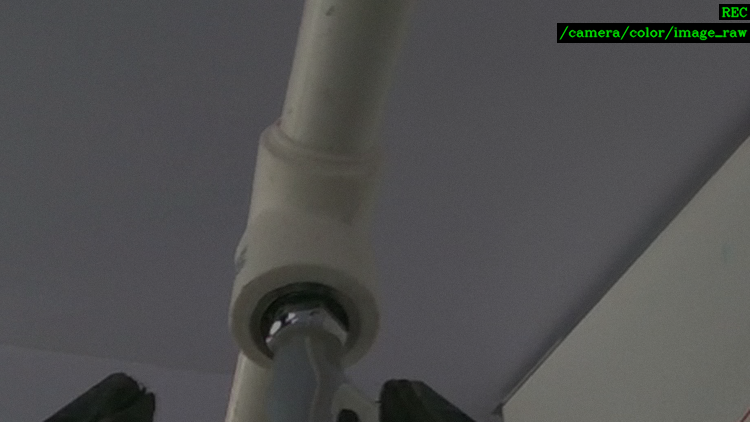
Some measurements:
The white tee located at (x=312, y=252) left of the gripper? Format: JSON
{"estimate": false}

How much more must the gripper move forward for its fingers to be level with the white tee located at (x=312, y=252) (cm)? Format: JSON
{"estimate_cm": 3.6}

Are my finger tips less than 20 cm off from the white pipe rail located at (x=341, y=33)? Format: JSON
{"estimate": true}

